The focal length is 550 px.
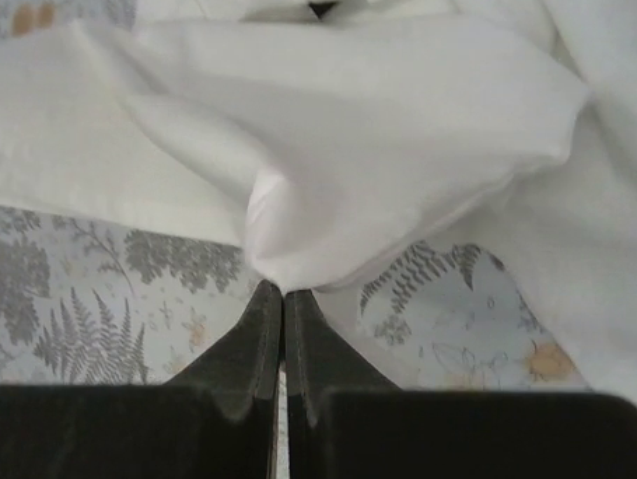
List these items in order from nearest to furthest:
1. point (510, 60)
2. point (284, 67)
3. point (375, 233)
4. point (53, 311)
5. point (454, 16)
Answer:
1. point (375, 233)
2. point (510, 60)
3. point (454, 16)
4. point (284, 67)
5. point (53, 311)

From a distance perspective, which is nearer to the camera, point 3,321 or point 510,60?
point 510,60

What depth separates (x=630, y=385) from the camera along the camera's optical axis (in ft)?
0.859

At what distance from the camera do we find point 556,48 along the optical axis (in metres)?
0.263

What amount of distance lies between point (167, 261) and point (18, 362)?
0.228 meters

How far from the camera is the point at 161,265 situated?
1.373 feet

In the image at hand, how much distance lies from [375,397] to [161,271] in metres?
0.404

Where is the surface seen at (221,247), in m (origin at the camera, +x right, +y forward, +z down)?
(-0.069, 0.388, 0.005)

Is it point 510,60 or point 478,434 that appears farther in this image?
point 510,60

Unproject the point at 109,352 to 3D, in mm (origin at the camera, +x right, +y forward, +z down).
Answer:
(-173, 450, 93)

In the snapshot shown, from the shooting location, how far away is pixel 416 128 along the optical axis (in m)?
0.256

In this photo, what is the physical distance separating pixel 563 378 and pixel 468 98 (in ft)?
0.473

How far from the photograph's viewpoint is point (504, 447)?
33mm

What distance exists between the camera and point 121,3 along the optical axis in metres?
0.444

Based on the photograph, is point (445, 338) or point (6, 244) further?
point (6, 244)

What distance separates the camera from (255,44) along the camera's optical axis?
312mm

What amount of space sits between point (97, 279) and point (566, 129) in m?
0.377

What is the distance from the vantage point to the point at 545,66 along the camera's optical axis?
24.7cm

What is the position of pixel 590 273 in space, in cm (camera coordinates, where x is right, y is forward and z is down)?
(13.0, 27.0, 1.6)

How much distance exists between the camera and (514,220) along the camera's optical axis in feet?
0.931

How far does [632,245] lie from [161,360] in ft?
1.056

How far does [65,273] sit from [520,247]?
0.385 m

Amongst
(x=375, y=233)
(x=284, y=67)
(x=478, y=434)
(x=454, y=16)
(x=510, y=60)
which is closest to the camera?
(x=478, y=434)
